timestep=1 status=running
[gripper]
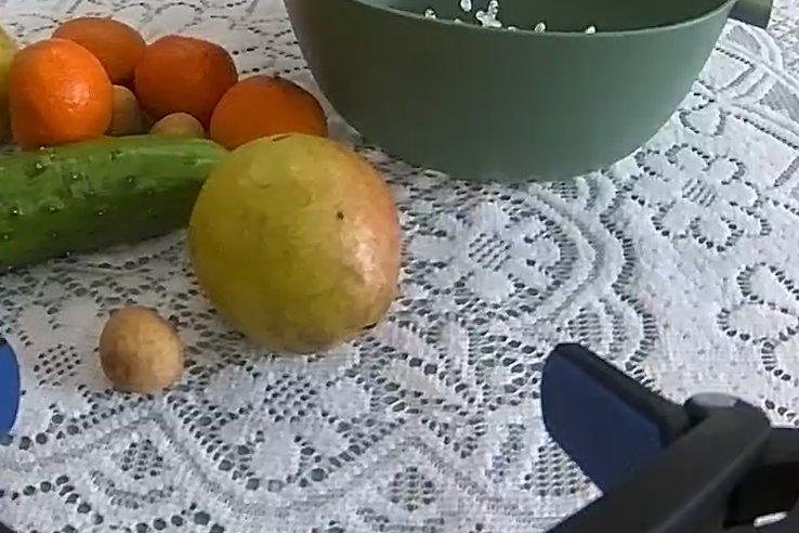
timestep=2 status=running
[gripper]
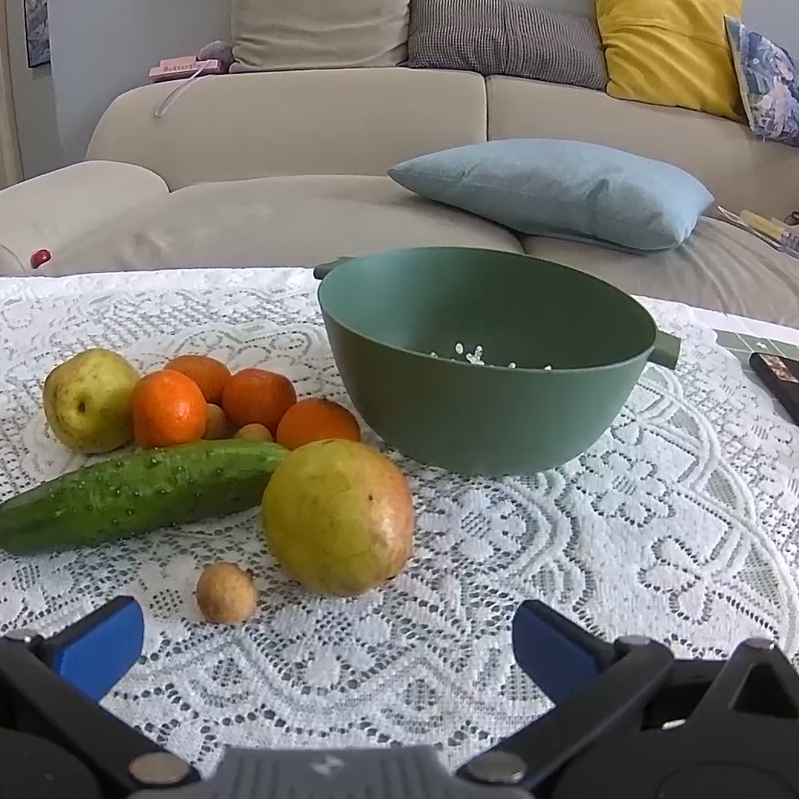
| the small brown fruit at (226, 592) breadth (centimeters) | 3 |
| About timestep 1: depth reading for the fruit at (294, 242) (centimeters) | 22 |
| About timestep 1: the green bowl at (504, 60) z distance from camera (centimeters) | 25 |
